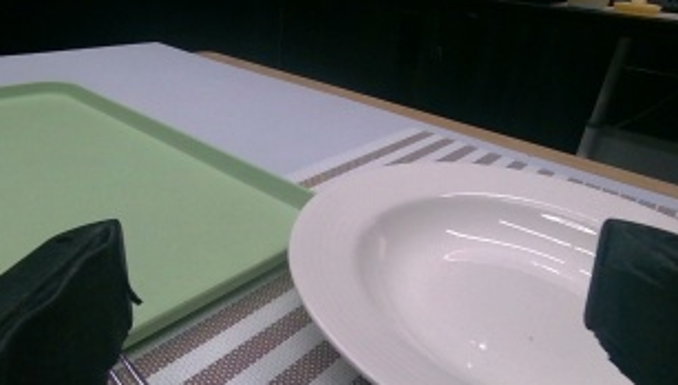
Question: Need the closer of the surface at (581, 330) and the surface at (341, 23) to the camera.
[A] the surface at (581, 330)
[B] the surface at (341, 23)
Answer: [A]

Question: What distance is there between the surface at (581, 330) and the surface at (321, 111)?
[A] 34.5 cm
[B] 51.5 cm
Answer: [A]

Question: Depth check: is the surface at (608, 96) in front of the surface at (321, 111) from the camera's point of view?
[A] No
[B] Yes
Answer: [A]

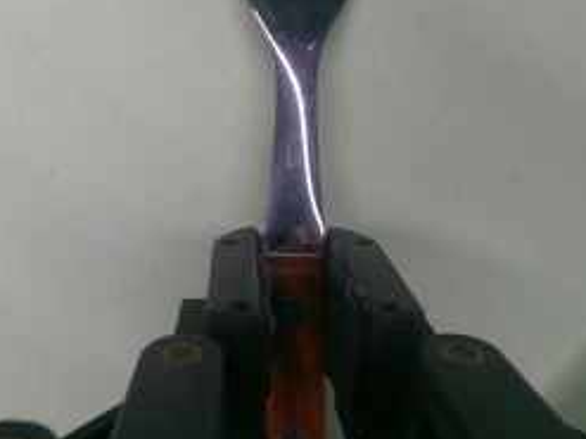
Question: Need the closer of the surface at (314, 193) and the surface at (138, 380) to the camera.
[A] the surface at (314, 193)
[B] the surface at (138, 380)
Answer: [B]

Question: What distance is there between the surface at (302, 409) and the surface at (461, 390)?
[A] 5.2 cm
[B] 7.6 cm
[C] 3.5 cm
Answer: [C]

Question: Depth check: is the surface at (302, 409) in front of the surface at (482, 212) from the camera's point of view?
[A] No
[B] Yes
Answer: [B]

